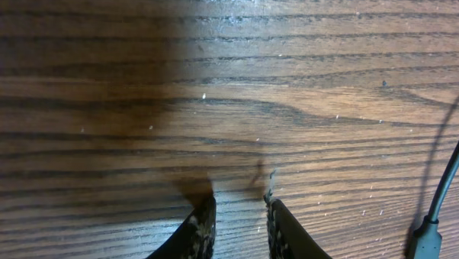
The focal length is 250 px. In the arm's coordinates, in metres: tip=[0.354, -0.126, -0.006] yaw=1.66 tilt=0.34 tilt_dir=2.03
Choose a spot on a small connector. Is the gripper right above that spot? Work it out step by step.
Small connector: pixel (431, 244)
Going straight down, the gripper lands at: (238, 201)
Gap right in the picture ≈ 0.119 m
Gap up in the picture ≈ -0.054 m
Picture right, in the arm's axes = (cos(yaw), sin(yaw)) = (cos(1.66), sin(1.66)) = (-0.089, 0.996)
Picture up, in the arm's axes = (-sin(yaw), cos(yaw)) = (-0.996, -0.089)
Move = gap right * picture right + gap up * picture up = 0.119 * (-0.089, 0.996) + (-0.054) * (-0.996, -0.089) = (0.043, 0.123) m
Target = tip + move = (0.354, -0.126) + (0.043, 0.123) = (0.397, -0.003) m
Distance to move = sqrt(0.043^2 + 0.123^2) = 0.130 m
Lined up (within 0.02 m)? 0.130 >= 0.02, so no
